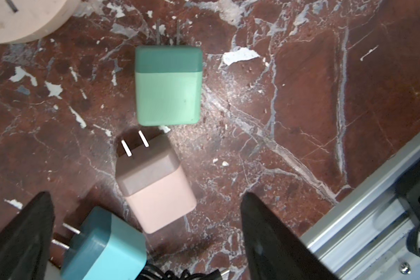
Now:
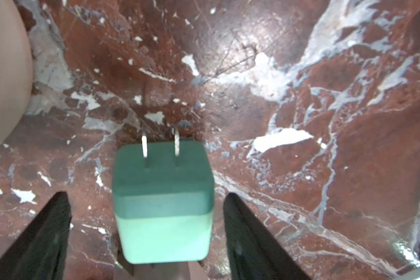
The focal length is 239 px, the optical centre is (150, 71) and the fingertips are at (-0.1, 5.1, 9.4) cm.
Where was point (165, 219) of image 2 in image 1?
[171, 75]
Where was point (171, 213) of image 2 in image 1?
[176, 70]
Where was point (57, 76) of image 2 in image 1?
out of view
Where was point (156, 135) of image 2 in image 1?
[159, 43]
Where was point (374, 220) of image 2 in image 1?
[309, 137]
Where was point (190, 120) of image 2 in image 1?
[181, 33]
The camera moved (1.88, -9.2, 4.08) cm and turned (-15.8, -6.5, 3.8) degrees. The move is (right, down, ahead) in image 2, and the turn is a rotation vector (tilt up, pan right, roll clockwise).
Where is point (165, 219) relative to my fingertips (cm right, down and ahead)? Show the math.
In image 1: (171, 75)
Lens distortion: small
Without the rotation = (171, 75) rotated by (15.8, 6.5, -3.8) degrees = (198, 5)
Disparity in y = 5 - 219 = -214 px
Pixels from centre = 5 - 71 = -66 px
Depth = (focal length * move down - pixels from centre * move ahead) / disparity = (239 * (-9.2) - (-66) * 4.08) / (-214) = (-2198.8 - (-269.28)) / (-214) = -1929.52 / (-214) = 9.0 cm
Right of the camera ≈ 0.6 cm
Down from the camera ≈ 5.2 cm
From the fingertips = (right, down, depth) - fingertips = (0.6, 5.2, 9.0) - (-0.1, 5.1, 9.4) = (0.7, 0.1, -0.4) cm
If I closed now, would that point be between the fingertips? yes
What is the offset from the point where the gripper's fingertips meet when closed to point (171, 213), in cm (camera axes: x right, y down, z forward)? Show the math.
In image 1: (176, 70)
Lens distortion: small
Without the rotation = (176, 70) rotated by (15.8, 6.5, -3.8) degrees = (203, -1)
Disparity in y = -1 - 213 = -214 px
Pixels from centre = -1 - 71 = -72 px
Depth = (focal length * move down - pixels from centre * move ahead) / disparity = (239 * (-9.2) - (-72) * 4.08) / (-214) = (-2198.8 - (-293.76)) / (-214) = -1905.04 / (-214) = 8.9 cm
Right of the camera ≈ 0.8 cm
Down from the camera ≈ 4.9 cm
From the fingertips = (right, down, depth) - fingertips = (0.8, 4.9, 8.9) - (-0.1, 5.1, 9.4) = (0.9, -0.2, -0.5) cm
If I closed now, would that point be between the fingertips? yes
